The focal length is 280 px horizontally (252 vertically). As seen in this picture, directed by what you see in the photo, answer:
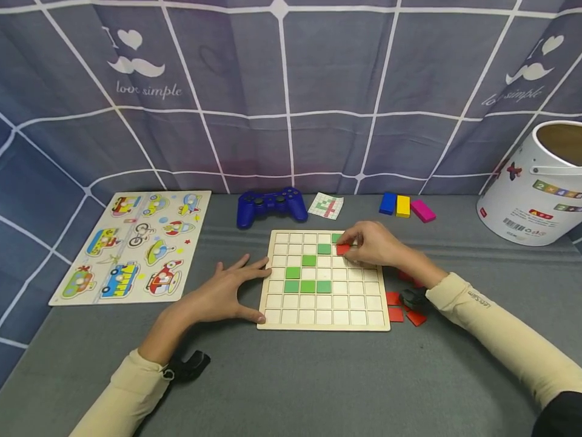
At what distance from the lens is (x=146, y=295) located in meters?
0.53

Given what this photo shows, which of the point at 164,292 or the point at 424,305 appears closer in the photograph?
the point at 424,305

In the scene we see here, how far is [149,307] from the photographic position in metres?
0.51

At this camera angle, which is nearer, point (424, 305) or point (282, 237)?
point (424, 305)

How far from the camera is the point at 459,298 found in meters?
0.37

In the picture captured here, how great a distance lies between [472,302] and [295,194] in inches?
15.60

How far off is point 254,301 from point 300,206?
23.4 cm

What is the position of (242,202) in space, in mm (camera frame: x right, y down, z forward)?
(-103, -38, 616)

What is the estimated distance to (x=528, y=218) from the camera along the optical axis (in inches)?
19.27

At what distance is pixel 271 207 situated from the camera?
0.61 meters

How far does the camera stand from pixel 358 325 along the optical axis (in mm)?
463

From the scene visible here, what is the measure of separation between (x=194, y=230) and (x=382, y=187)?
1.427 feet

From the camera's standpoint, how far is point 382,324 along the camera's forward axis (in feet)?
1.50

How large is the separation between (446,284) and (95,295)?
591 millimetres

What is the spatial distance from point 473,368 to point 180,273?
1.731ft

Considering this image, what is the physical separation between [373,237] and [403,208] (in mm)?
193

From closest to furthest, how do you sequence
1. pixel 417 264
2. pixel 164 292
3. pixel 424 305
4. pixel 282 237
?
pixel 417 264, pixel 424 305, pixel 164 292, pixel 282 237

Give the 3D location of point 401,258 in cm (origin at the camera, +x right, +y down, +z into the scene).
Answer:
(17.7, 7.1, 43.3)

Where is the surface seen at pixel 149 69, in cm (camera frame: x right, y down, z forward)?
(-21.7, -25.5, 45.7)

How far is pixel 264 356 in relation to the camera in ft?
1.47

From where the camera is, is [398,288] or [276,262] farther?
[276,262]

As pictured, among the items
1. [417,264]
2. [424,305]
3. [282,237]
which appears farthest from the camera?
[282,237]

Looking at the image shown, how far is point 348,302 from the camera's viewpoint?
48.9 cm
